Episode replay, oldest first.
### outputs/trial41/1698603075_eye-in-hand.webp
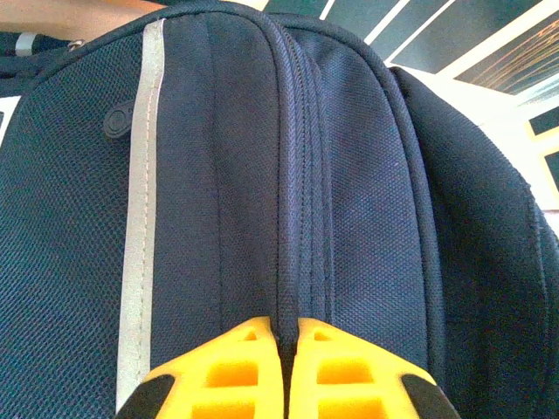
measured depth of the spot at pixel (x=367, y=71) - 13 cm
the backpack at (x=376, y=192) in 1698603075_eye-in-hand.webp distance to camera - 12 cm
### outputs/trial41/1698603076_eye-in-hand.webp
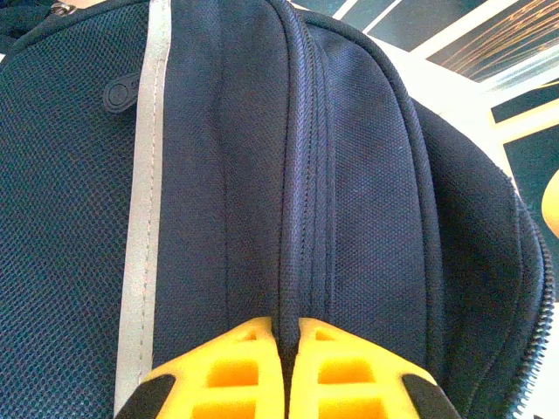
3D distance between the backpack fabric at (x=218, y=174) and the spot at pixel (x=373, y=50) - 8 cm
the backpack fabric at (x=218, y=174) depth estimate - 12 cm
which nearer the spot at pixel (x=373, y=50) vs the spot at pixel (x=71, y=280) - the spot at pixel (x=71, y=280)
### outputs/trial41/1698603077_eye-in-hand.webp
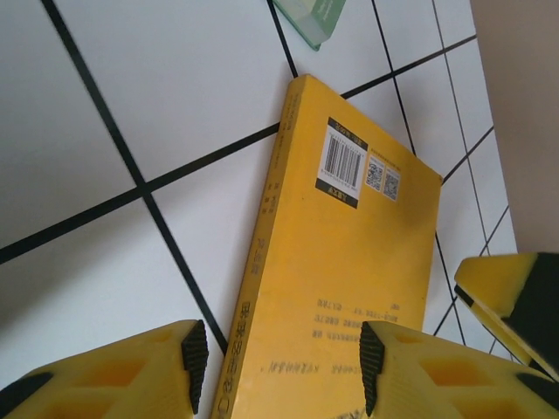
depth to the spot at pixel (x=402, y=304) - 22 cm
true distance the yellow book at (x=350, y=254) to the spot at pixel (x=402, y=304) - 6 cm
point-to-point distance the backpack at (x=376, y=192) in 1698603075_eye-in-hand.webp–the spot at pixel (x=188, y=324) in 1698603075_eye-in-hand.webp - 7 cm
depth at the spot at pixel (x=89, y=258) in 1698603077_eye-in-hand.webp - 11 cm
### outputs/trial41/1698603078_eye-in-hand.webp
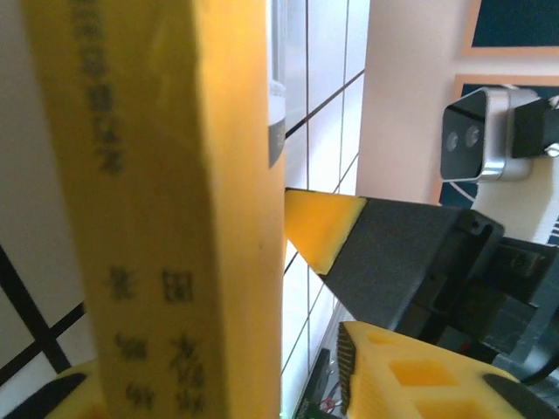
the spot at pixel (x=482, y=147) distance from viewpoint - 16 cm
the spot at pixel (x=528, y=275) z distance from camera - 12 cm
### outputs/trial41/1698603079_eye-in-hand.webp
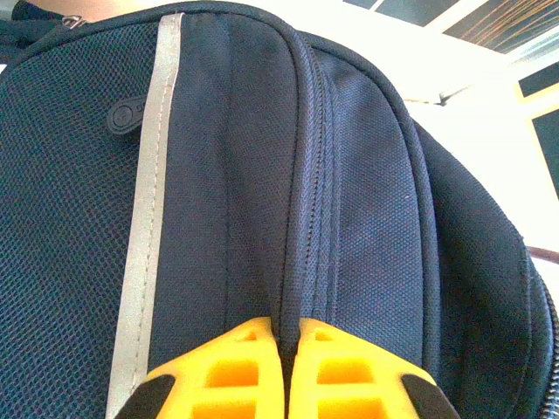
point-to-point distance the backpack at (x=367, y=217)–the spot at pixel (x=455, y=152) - 65 cm
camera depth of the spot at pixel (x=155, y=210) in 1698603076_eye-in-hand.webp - 11 cm
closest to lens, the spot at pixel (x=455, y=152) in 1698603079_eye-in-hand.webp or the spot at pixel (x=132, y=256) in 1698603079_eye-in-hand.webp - the spot at pixel (x=132, y=256) in 1698603079_eye-in-hand.webp
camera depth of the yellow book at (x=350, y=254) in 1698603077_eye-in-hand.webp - 18 cm
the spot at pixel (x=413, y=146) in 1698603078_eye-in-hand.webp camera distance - 48 cm
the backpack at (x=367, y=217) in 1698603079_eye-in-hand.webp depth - 11 cm
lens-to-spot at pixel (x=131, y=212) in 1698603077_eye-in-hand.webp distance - 12 cm
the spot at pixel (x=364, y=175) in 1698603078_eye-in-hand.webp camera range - 52 cm
